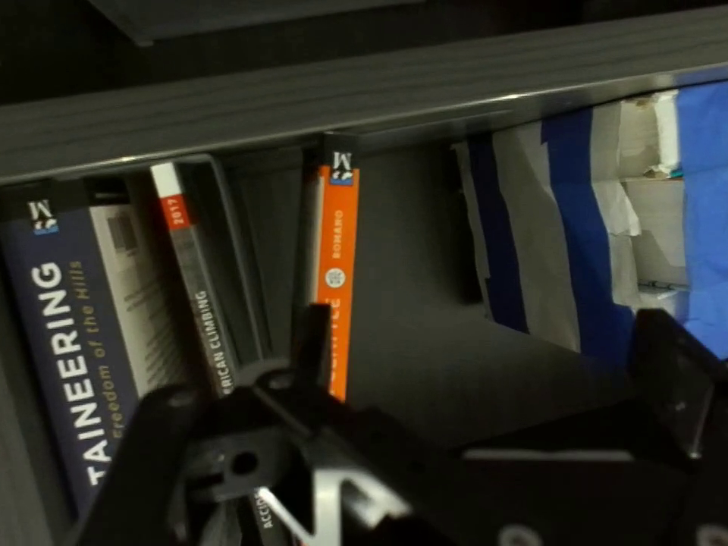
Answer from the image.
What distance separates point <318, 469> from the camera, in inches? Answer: 3.8in
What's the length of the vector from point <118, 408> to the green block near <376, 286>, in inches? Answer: I can't tell, because I don't see any green block.
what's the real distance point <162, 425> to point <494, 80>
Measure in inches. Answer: 7.3in
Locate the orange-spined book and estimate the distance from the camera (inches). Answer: <338, 253>, 8.7in
